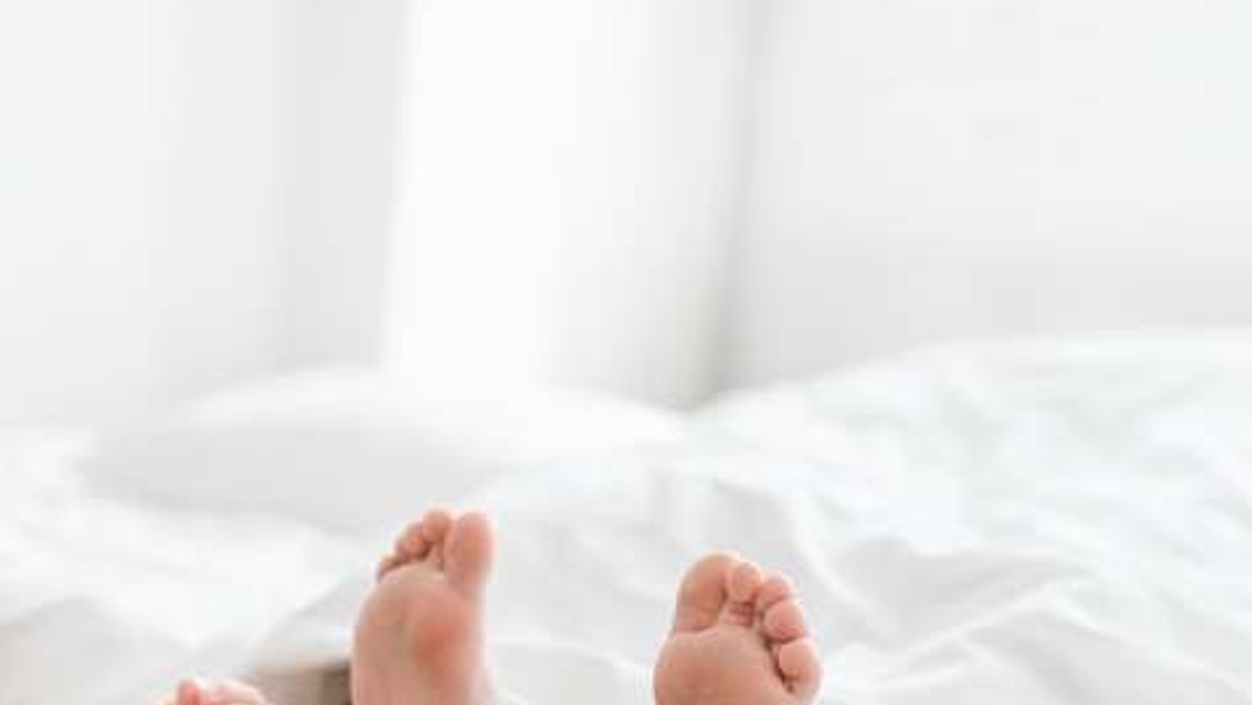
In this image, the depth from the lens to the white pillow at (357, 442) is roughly 287.5 centimeters.
